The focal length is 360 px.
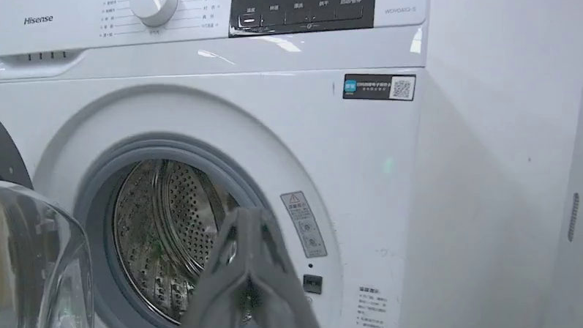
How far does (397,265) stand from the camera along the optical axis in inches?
15.14

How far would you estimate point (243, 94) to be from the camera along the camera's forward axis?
0.415 metres

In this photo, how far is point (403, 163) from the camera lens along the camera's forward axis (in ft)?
1.234

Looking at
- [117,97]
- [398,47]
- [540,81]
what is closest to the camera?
[398,47]

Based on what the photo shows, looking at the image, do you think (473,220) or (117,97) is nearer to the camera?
(117,97)

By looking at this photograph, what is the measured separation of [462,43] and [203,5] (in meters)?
0.623

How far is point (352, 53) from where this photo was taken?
0.389 m

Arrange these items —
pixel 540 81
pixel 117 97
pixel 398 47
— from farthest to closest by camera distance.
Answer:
pixel 540 81
pixel 117 97
pixel 398 47

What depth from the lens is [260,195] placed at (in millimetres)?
432

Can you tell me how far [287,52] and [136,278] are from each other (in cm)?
43.6

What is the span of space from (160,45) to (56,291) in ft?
1.005

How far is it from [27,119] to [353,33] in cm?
47.1

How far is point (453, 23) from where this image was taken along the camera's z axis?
2.771 feet

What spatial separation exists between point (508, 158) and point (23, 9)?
950 mm

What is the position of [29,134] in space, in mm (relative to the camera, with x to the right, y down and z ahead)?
(-390, -47, 496)

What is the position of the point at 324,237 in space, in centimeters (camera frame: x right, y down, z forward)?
(3.7, 8.5, 41.6)

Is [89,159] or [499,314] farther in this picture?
[499,314]

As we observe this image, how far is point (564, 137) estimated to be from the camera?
0.813 meters

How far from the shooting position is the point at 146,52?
44.7cm

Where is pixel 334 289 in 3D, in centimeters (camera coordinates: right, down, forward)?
(5.0, 14.7, 41.9)

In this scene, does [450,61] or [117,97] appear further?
[450,61]

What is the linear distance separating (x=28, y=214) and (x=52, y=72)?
284 millimetres

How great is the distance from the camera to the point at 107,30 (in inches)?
18.21
